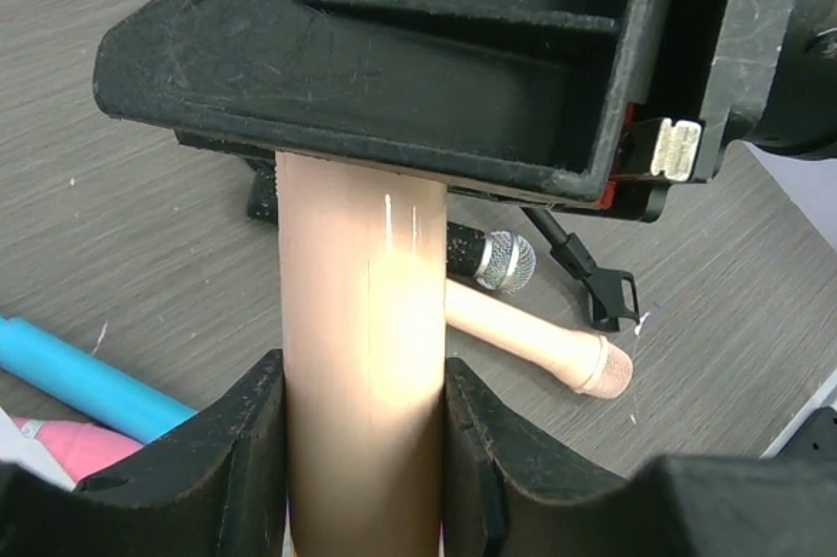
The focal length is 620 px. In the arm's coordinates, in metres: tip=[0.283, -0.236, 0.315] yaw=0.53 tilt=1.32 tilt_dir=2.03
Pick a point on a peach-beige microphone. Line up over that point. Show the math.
Peach-beige microphone: pixel (575, 355)
Spot straight below the gripper: (361, 365)
Offset right in the image ≈ 0.235 m
Offset up in the image ≈ 0.109 m
Image right, in the arm's axes = (cos(yaw), sin(yaw)) = (cos(0.53), sin(0.53)) = (0.863, 0.506)
Image up, in the arm's axes = (-sin(yaw), cos(yaw)) = (-0.506, 0.863)
Move = offset right · image right + offset up · image up = 0.235 · (0.863, 0.506) + 0.109 · (-0.506, 0.863) = (0.148, 0.213) m
Target = tip + move = (0.283, -0.236) + (0.148, 0.213) = (0.431, -0.023) m
Distance to move = √(0.148² + 0.213²) = 0.259 m
Lined up to begin with (within 0.02 m)? 0.259 ≥ 0.02, so no
